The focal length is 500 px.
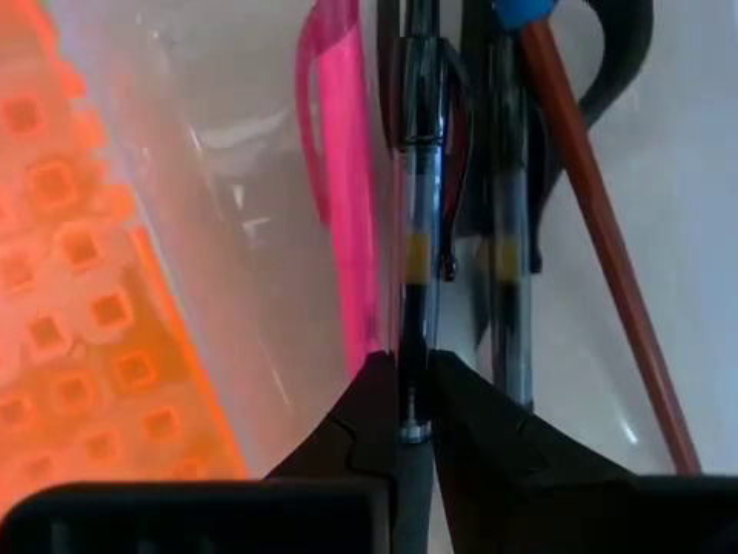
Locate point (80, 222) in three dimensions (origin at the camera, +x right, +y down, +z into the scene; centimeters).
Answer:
(-7.5, -1.4, 12.7)

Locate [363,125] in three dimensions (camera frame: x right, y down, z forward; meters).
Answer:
(-0.001, -0.035, 0.114)

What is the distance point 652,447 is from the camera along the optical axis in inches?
6.11

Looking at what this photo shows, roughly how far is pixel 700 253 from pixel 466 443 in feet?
0.389

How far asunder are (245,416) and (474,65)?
106 millimetres

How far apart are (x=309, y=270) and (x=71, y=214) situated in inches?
2.49

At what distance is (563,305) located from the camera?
139 mm

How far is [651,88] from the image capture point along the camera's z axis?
13.3cm

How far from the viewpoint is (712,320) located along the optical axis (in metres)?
0.154

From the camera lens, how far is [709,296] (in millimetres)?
152

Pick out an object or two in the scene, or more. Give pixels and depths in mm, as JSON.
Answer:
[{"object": "pink-red pen", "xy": [345, 183], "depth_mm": 116}, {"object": "brown pencil", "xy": [603, 245], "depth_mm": 127}, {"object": "thin black pen", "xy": [414, 200], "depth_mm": 97}, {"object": "scissors", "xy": [617, 62], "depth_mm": 117}]

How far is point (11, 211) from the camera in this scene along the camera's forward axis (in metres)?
0.125

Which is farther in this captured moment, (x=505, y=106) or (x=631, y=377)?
(x=631, y=377)

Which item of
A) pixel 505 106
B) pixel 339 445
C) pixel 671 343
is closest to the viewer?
pixel 339 445

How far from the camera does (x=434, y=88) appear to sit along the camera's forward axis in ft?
0.314

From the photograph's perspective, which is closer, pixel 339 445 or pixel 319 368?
pixel 339 445

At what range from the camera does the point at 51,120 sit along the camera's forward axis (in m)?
0.122

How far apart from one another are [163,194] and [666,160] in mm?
136
